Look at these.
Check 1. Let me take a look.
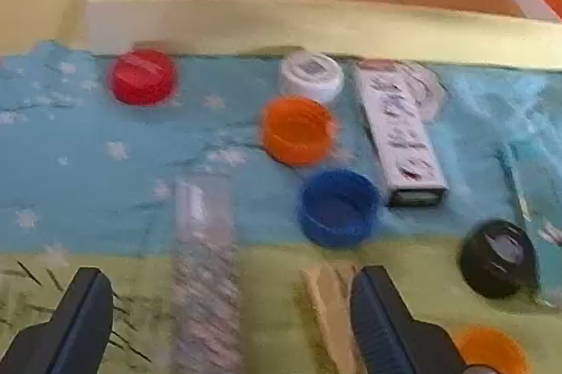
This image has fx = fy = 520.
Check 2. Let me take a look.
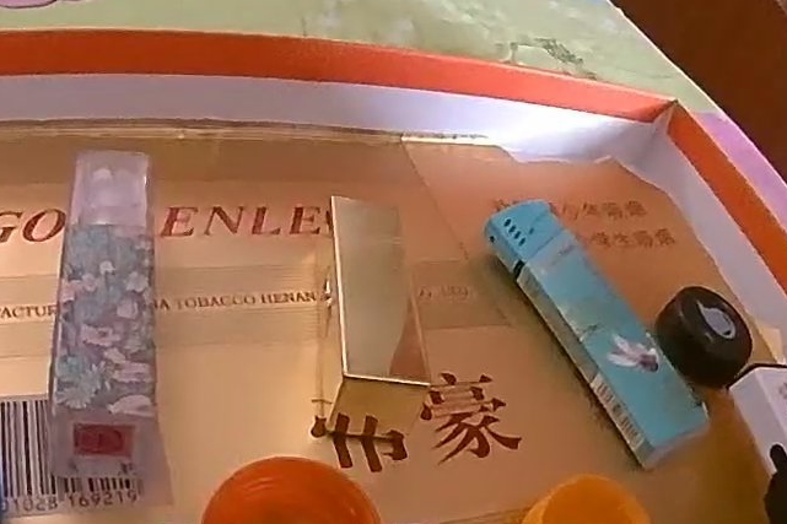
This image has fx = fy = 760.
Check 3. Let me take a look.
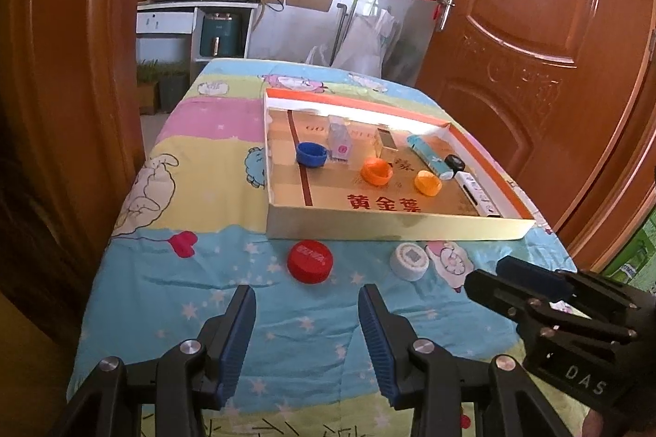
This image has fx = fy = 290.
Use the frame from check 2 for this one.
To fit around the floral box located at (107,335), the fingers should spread 0.019 m.
